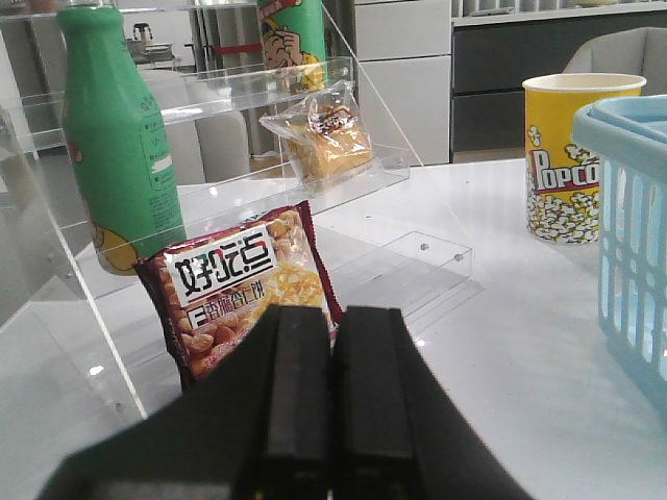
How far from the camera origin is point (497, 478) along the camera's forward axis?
67 millimetres

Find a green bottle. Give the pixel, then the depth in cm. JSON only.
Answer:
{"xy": [114, 146], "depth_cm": 34.1}

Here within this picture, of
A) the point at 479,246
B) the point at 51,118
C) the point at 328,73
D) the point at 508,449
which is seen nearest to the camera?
the point at 508,449

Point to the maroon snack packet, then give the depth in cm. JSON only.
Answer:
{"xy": [246, 286], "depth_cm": 37.1}

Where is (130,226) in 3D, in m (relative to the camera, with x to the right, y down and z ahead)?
(-0.143, 0.000, 0.361)

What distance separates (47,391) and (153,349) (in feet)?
0.283

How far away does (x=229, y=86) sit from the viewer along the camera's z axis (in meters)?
0.466

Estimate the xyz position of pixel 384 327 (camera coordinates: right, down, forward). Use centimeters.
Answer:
(1.0, 2.1, 10.5)

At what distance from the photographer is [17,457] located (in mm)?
355

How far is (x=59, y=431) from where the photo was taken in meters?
0.376

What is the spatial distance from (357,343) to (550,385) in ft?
1.095

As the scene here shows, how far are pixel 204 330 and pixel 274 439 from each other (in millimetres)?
292

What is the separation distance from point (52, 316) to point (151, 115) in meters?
0.299

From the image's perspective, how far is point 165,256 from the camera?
1.118 ft

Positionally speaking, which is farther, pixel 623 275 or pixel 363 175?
pixel 363 175

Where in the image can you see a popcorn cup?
(578,157)

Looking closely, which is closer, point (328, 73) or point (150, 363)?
point (150, 363)

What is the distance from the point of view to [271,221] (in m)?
0.391

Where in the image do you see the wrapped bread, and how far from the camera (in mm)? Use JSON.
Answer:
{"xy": [325, 142], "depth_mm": 487}

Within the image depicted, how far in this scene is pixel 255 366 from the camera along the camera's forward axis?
3.48 inches

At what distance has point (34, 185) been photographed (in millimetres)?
344
